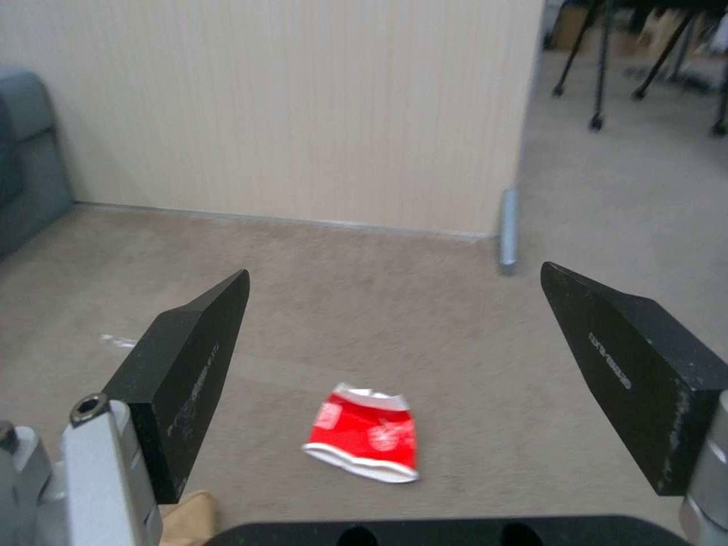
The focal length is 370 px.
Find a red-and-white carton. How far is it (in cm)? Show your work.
Pixel: (362, 441)
Edges: (313, 422), (416, 444)
Span in pixels = √((416 - 313)² + (444 - 422)²) = 105 px
Physical span ≈ 15.9 cm
Distance from the camera = focal length × physical span / span in pixels = 370 × 15.9 / 105 = 56.0 cm
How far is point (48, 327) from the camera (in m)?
0.734
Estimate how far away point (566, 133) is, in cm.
157.7
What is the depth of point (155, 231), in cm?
98.3
